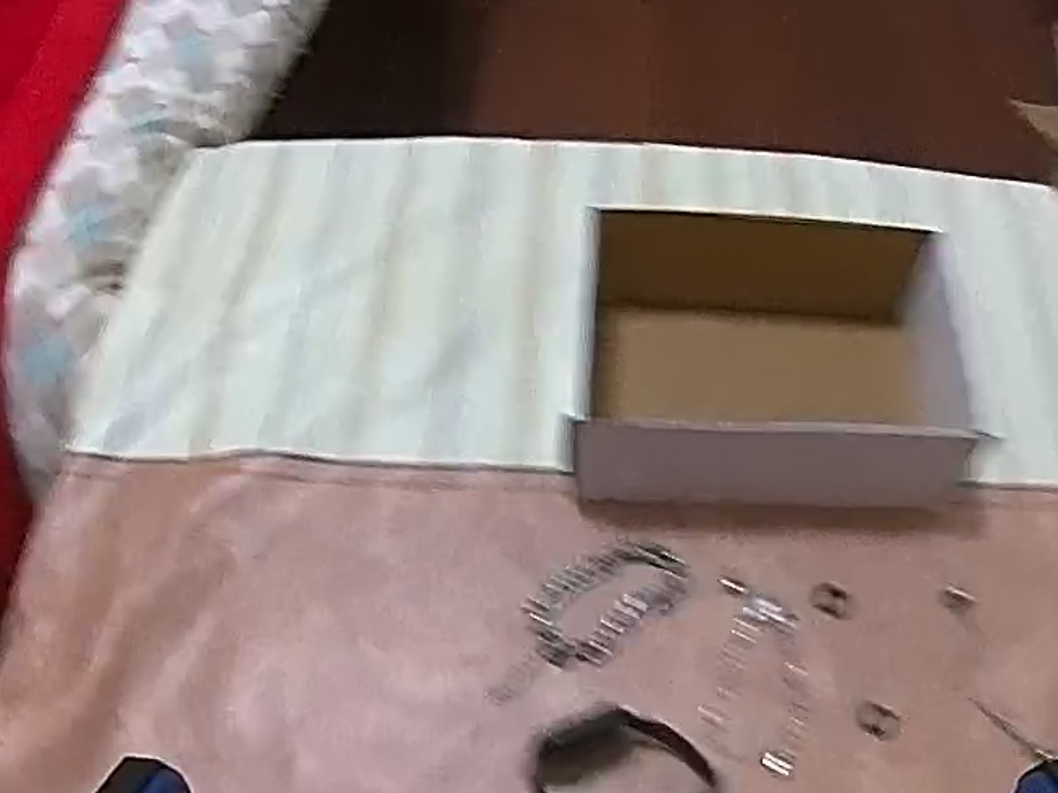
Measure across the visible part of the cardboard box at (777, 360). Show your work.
Real span ≈ 13.8 cm
Edge pixels: (773, 505), (781, 217)
Span in the image = sqrt((781 - 773)^2 + (505 - 217)^2) = 288 px
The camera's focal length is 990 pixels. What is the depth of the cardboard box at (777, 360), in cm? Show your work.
Depth = focal length * real span / span in the image = 990 * 13.8 / 288 = 47.4 cm
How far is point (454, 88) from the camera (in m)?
1.236
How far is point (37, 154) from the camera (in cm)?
49.5
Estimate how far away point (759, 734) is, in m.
0.399
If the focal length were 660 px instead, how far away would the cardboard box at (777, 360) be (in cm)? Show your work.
Depth = focal length * real span / span in the image = 660 * 13.8 / 288 = 31.6 cm
